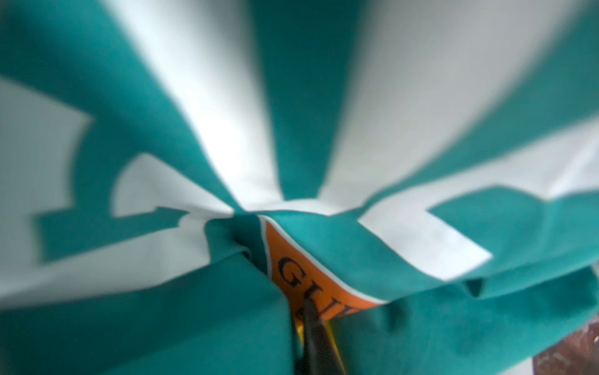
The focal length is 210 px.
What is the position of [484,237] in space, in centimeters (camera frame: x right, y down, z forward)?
(5.9, 1.4, 6.5)

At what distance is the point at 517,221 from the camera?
60mm

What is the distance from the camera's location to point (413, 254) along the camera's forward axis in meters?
0.075

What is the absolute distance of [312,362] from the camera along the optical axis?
62 millimetres

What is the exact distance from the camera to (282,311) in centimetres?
7.5

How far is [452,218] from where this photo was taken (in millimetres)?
65

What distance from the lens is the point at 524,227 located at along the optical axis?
0.060 meters

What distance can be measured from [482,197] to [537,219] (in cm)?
1.6

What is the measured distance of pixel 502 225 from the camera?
0.202 ft

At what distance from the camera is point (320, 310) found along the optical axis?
92 mm

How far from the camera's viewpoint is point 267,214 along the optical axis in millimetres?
79

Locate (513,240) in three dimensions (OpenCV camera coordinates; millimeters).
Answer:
(67, 15, 63)

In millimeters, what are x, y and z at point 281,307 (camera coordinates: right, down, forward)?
(-4, 40, 75)
